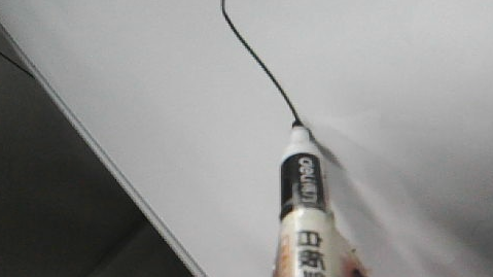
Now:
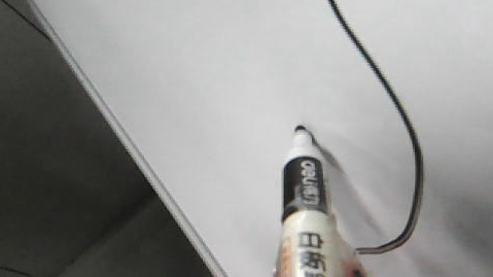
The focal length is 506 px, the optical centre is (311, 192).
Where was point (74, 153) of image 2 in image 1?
[67, 183]
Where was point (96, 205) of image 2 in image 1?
[92, 232]
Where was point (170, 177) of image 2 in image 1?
[141, 187]
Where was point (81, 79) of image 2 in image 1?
[61, 109]
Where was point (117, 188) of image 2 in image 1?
[112, 214]
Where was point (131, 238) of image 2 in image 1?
[128, 262]
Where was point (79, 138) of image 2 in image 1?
[71, 168]
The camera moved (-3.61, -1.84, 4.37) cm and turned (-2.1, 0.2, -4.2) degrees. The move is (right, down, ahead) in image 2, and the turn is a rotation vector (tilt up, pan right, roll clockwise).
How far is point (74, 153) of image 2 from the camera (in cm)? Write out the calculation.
In image 1: (67, 183)
Lens distortion: small
Corrected for the turn = (67, 183) rotated by (2.1, -0.2, 4.2) degrees = (66, 146)
Disparity in x = 66 − 74 = -8 px, too small to triangulate
Depth by eye ≈ 101.7 cm
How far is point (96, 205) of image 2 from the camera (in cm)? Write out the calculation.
In image 1: (92, 232)
Lens distortion: small
Corrected for the turn = (92, 232) rotated by (2.1, -0.2, 4.2) degrees = (89, 197)
Disparity in y = 197 − 205 = -8 px, too small to triangulate
Depth by eye ≈ 116.8 cm
